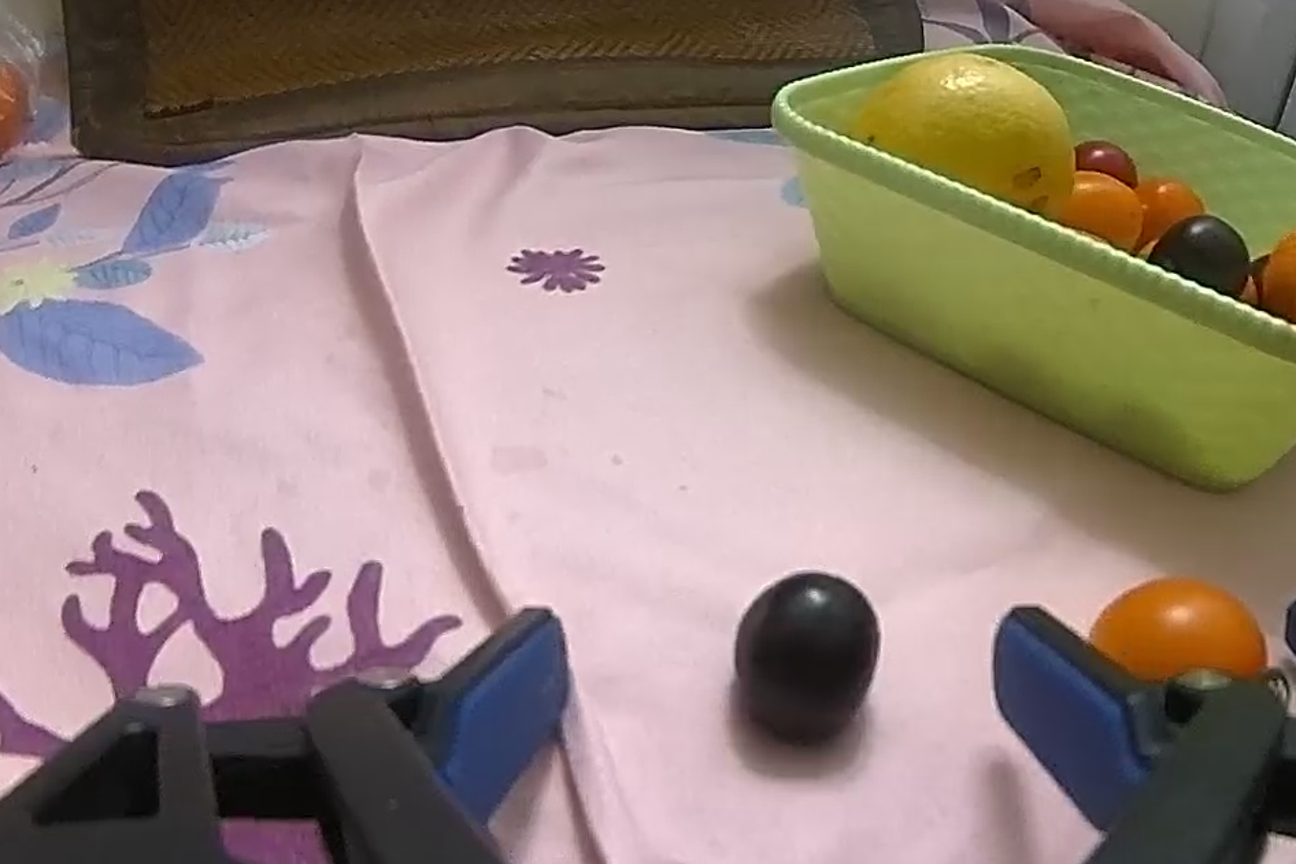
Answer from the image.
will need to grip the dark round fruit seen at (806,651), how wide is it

Maybe 21 millimetres.

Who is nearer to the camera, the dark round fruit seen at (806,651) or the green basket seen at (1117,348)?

The dark round fruit is closer.

